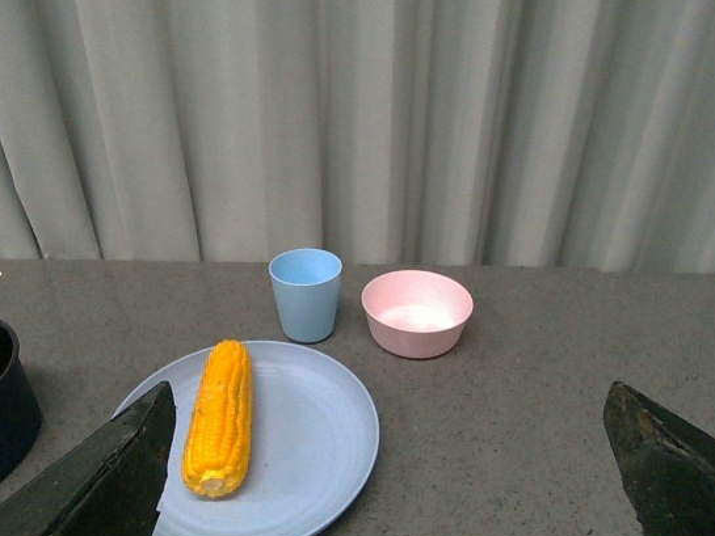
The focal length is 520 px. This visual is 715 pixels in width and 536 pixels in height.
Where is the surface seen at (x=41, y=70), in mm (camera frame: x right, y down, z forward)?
(-368, -231, 593)

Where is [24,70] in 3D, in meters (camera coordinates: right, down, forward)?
(-0.380, -0.226, 0.580)

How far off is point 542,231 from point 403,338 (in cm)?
30.2

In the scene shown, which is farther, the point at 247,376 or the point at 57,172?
the point at 57,172

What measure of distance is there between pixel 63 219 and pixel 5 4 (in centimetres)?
25.9

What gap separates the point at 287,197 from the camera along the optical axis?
2.224 ft

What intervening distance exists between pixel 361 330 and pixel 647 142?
0.414 metres

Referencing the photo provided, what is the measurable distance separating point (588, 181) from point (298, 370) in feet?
1.548

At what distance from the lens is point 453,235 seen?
0.729m

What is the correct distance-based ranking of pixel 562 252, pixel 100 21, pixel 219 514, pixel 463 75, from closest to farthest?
pixel 219 514 → pixel 100 21 → pixel 463 75 → pixel 562 252

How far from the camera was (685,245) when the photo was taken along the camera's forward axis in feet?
2.388

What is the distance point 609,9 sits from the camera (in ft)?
1.936

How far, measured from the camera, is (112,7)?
54.9 centimetres

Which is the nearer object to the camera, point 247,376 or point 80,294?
point 247,376

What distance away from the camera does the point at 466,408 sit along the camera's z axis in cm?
48.6

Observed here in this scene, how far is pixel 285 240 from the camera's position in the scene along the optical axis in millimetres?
711

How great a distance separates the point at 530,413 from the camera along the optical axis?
0.481m

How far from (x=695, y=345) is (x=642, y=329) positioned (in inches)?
2.10

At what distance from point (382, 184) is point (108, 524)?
0.630m

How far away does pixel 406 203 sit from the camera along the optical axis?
0.718m

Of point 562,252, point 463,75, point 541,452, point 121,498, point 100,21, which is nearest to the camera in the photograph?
point 121,498

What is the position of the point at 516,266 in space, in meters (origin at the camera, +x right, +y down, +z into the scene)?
(0.221, -0.002, 0.738)

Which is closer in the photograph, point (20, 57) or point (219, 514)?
point (219, 514)
